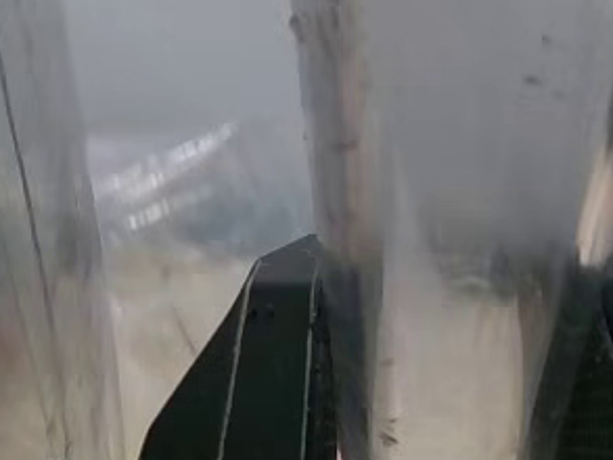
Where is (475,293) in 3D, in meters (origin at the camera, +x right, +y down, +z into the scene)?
(0.013, 0.005, 0.066)

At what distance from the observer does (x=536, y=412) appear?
0.08 metres

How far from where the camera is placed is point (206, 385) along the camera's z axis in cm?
7.2

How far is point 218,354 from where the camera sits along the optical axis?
7.6 centimetres

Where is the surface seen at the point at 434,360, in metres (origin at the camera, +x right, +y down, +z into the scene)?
(0.011, 0.011, 0.071)

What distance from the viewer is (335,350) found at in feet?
0.25

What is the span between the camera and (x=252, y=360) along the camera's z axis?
0.240 feet

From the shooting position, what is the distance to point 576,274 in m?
0.07

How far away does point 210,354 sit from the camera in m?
0.08

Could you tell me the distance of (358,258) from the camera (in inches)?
2.54

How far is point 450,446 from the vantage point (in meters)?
0.08
